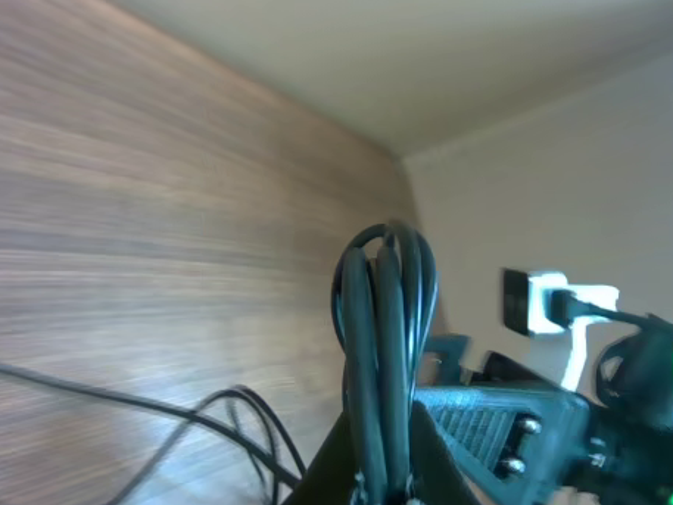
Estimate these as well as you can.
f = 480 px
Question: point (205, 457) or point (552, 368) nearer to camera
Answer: point (552, 368)

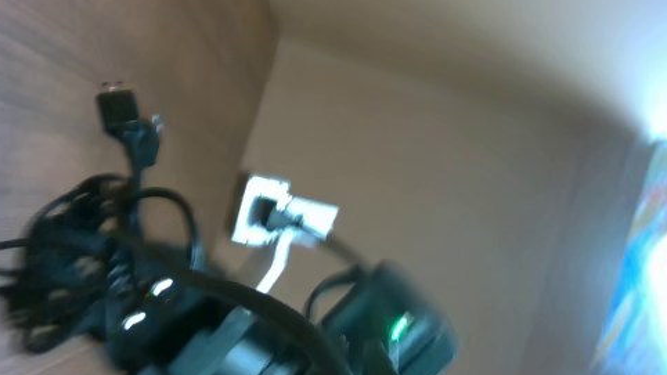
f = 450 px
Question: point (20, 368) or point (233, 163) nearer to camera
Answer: point (20, 368)

